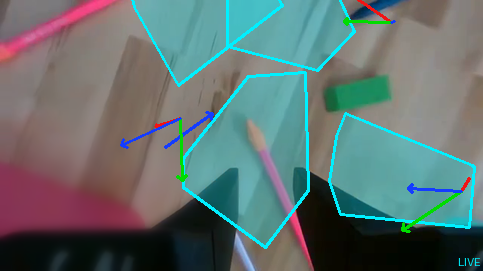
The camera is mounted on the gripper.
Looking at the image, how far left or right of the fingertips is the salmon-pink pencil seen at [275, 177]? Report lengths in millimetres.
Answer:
Right by 12 mm
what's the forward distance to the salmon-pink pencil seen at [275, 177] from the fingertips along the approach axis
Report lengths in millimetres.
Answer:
76 mm
